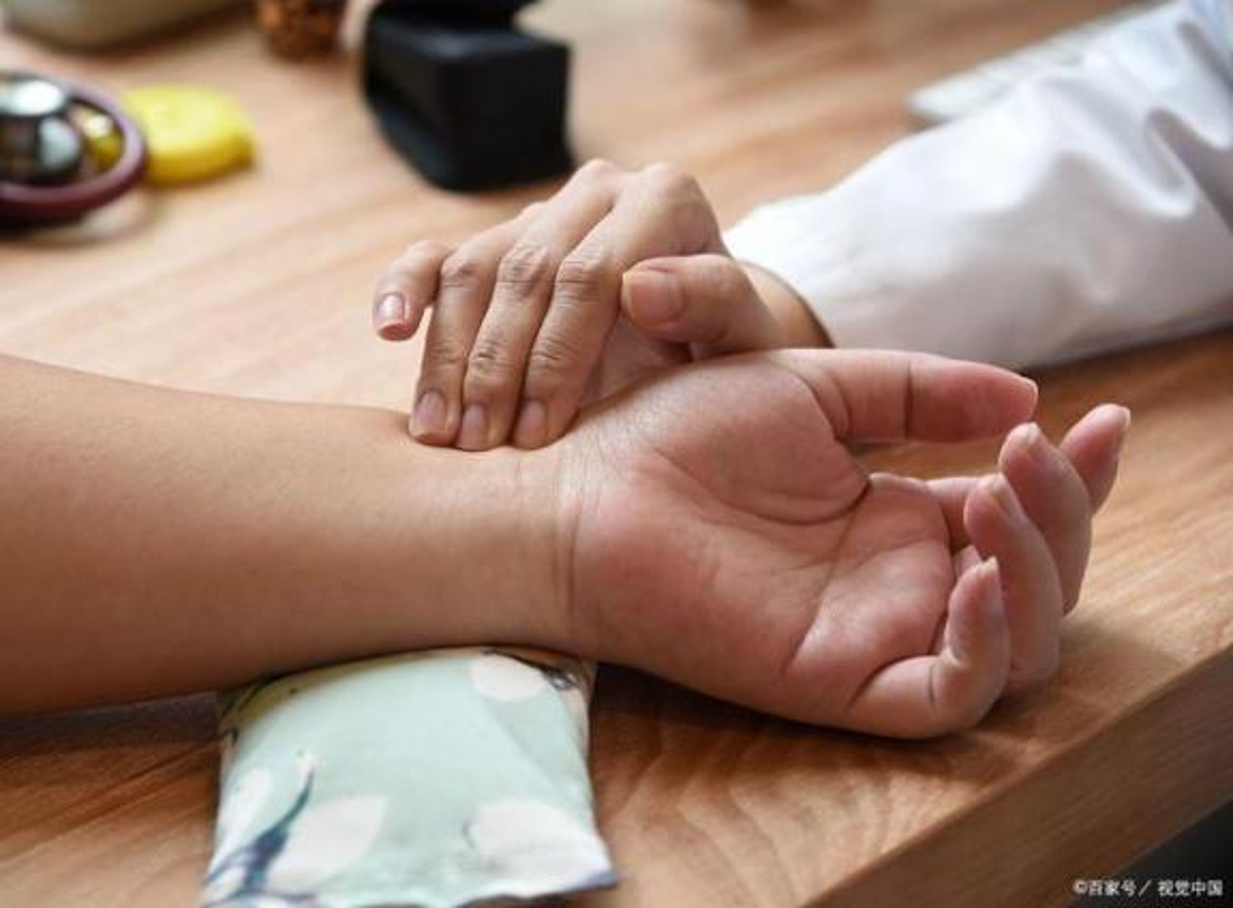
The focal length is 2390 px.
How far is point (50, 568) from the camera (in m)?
0.615
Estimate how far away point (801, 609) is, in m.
0.629
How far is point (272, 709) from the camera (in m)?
0.613
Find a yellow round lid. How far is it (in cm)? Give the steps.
Location: (189, 131)
Endpoints: (125, 106), (251, 155)
Size in the image = √((251 - 125)² + (155 - 106)²) = 135 px
Actual size ≈ 5.3 cm
Depth = focal length × actual size / size in the image = 2390 × 5.3 / 135 = 93.8 cm
